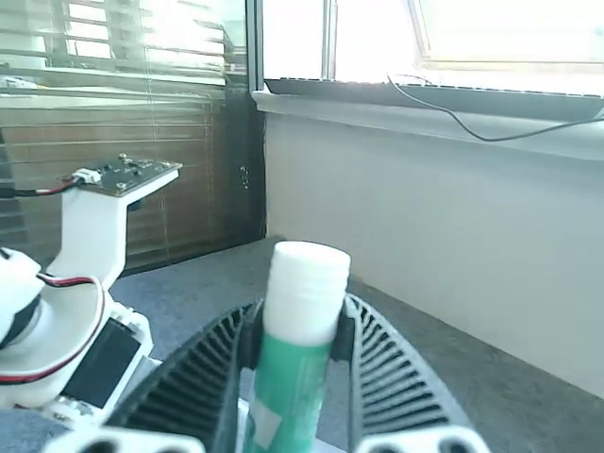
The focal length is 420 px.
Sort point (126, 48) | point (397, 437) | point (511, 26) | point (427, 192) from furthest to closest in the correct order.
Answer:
point (511, 26) → point (126, 48) → point (427, 192) → point (397, 437)

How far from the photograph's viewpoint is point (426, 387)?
0.089 metres

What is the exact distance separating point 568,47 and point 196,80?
66.6 centimetres

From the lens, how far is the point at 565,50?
0.778 meters

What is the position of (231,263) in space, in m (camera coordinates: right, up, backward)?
(-0.139, -0.063, -0.729)

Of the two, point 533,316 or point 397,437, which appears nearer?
point 397,437

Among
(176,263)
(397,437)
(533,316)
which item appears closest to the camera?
(397,437)

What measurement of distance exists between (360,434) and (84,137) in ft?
2.180

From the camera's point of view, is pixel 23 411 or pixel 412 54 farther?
pixel 412 54

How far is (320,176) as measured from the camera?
2.260 feet

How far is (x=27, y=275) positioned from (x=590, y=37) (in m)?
0.902

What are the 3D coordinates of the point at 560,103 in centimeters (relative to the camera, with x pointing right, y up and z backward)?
(22.6, 11.3, -39.0)

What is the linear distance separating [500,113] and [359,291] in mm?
326

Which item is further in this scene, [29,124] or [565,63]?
[565,63]

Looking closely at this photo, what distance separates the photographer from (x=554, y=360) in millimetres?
473

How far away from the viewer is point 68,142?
24.10 inches

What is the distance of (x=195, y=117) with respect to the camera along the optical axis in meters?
0.717

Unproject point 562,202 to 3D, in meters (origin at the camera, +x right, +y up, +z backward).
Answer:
(0.249, 0.025, -0.427)

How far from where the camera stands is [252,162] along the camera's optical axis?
0.785 m

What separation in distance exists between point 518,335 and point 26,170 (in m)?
0.673

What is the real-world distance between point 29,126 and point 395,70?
740 millimetres

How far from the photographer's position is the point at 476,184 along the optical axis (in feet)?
1.605

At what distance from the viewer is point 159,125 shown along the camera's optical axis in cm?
68.4
